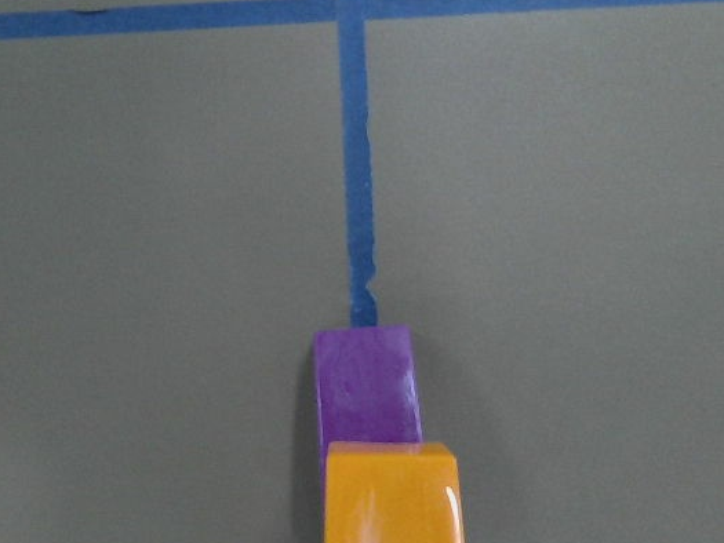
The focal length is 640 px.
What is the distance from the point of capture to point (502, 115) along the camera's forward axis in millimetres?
235

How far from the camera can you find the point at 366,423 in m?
0.194

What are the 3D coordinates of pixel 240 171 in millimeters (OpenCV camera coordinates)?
(-44, -36, 230)

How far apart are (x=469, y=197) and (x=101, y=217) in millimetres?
133

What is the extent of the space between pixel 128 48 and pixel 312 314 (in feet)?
0.392

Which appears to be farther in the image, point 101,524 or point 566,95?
point 566,95

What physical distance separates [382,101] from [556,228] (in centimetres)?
7.8

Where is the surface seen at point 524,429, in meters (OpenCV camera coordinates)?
(0.057, 0.055, 0.223)

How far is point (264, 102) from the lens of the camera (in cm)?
23.3

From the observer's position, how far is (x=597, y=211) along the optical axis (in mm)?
232

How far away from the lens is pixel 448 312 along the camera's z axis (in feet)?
0.745

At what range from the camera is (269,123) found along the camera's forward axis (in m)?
0.233

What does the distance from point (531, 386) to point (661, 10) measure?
147 millimetres

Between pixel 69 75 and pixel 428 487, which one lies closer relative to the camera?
pixel 428 487

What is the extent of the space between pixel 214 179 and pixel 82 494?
4.71 inches

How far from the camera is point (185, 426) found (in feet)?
0.722

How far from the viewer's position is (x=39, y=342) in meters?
0.222

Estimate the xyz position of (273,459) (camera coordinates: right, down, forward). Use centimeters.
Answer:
(-3.1, 6.6, 22.0)

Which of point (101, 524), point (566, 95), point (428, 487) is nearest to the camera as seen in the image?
point (428, 487)

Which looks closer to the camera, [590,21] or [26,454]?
[26,454]

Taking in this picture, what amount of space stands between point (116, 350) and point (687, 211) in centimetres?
20.9

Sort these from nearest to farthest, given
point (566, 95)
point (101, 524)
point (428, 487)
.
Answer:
point (428, 487)
point (101, 524)
point (566, 95)

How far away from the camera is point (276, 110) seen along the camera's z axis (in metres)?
0.233
